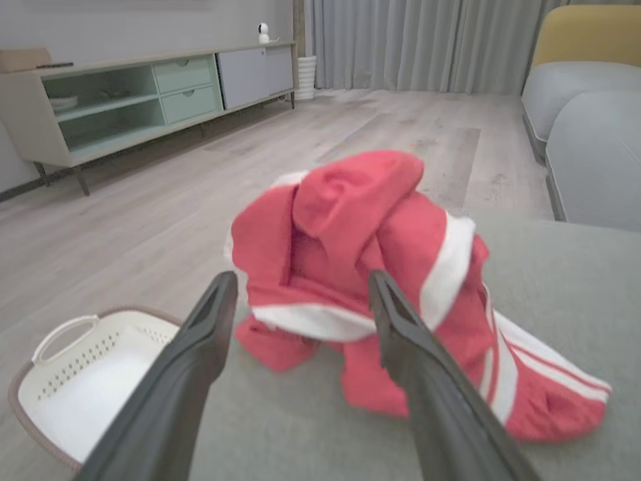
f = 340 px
- depth to the white laundry basket seen at column 89, row 376 (cm): 55
- sensor-to-point column 104, row 113 distance (cm): 167
- Distance (point column 104, row 113, the white laundry basket seen at column 89, row 376) (cm): 160
- point column 123, row 228 → point column 354, row 209 length (cm): 125
- closer one (point column 591, row 447, point column 123, row 228): point column 591, row 447
- deeper object, point column 180, row 244 vs point column 436, row 399: point column 180, row 244
- shallower of point column 354, row 209 and point column 37, row 303: point column 354, row 209
- point column 37, row 303 to point column 180, row 244 dist (cm): 42
